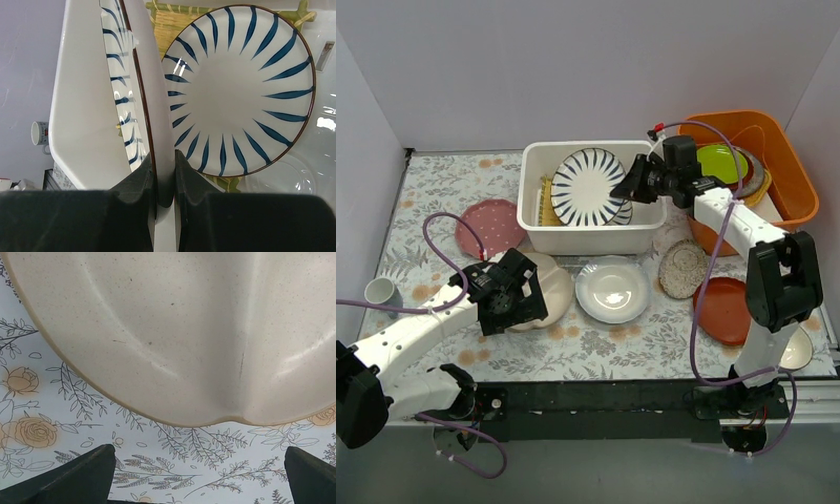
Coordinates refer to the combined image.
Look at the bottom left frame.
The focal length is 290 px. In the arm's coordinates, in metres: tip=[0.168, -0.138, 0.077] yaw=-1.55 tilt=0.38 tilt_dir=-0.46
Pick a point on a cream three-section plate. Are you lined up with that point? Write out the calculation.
Cream three-section plate: at (223, 318)
Where the gripper would land: (191, 425)
Error right in the image ≈ 0.018 m
Error up in the image ≈ 0.059 m
Image right, in the arm's axes = (cos(yaw), sin(yaw)) = (cos(-1.55), sin(-1.55)) = (0.021, -1.000)
Image up, in the arm's axes = (-sin(yaw), cos(yaw)) = (1.000, 0.021)
Move = error right · image right + error up · image up = 0.018 · (0.021, -1.000) + 0.059 · (1.000, 0.021) = (0.059, -0.017) m
Target = tip + move = (0.168, -0.138) + (0.059, -0.017) = (0.227, -0.155) m
Length of the move = √(0.059² + (-0.017)²) = 0.061 m
Lined up (within 0.02 m)? 0.061 ≥ 0.02, so no
